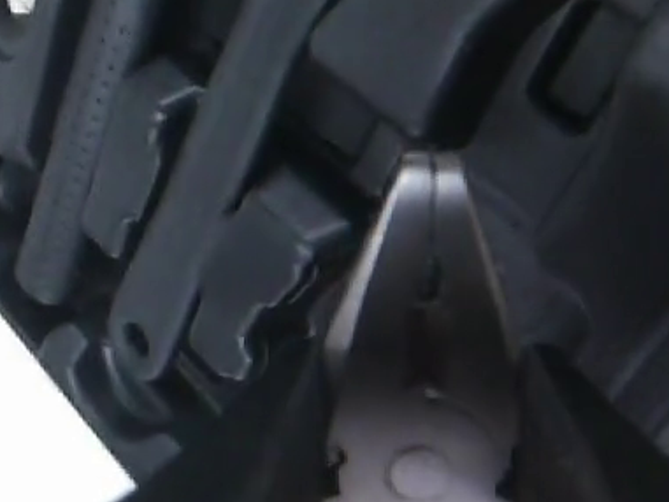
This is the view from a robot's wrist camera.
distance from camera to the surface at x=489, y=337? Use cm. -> 10.8cm
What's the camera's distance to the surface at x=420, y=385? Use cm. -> 11.0cm
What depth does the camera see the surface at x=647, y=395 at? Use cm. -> 14.7cm
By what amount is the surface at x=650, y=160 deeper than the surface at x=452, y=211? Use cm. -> 2.9cm
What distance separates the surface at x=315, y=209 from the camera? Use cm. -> 19.5cm
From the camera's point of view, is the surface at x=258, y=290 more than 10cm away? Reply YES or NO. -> YES
